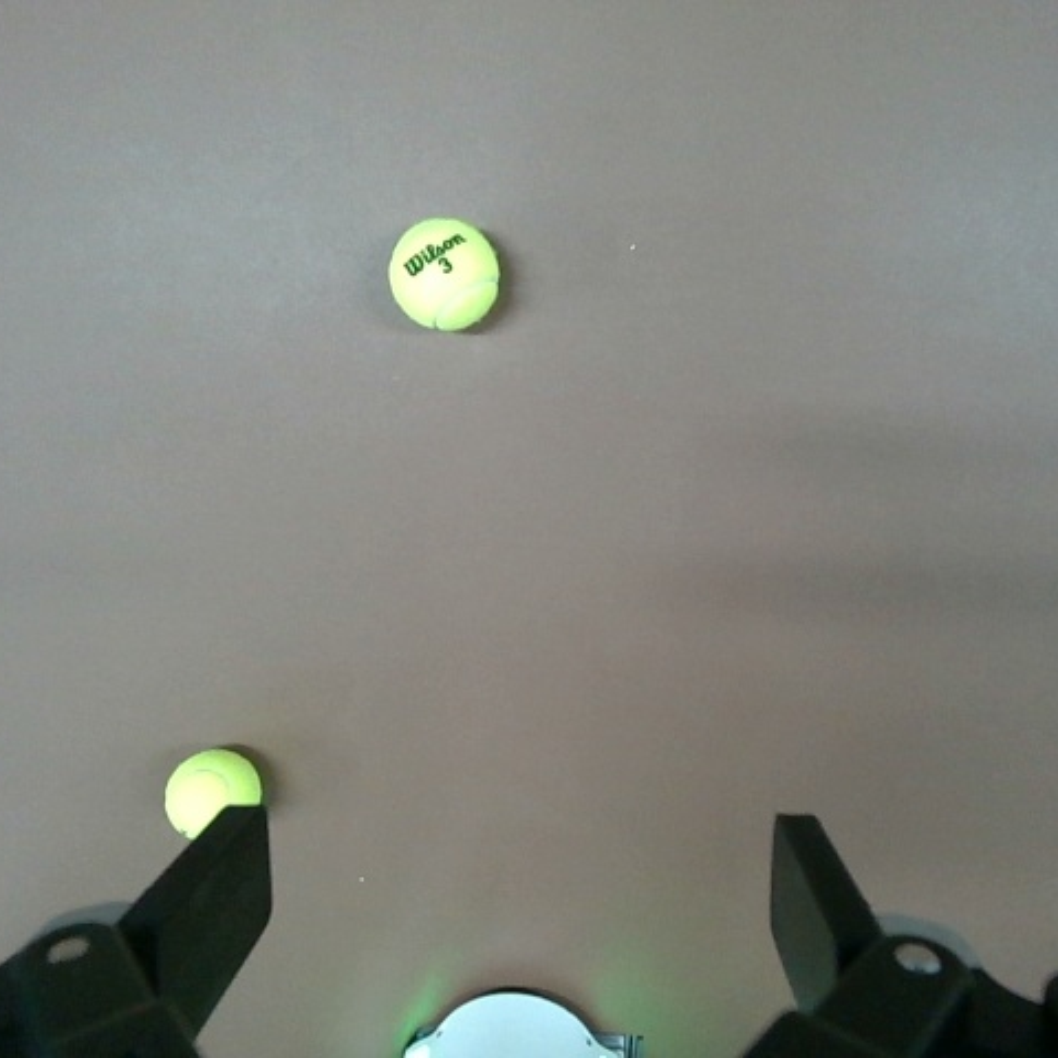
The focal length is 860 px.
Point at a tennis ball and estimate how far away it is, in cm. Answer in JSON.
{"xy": [444, 274], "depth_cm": 51.6}
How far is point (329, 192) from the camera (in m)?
0.561
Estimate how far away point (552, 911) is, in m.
0.689
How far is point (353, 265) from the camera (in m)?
0.572
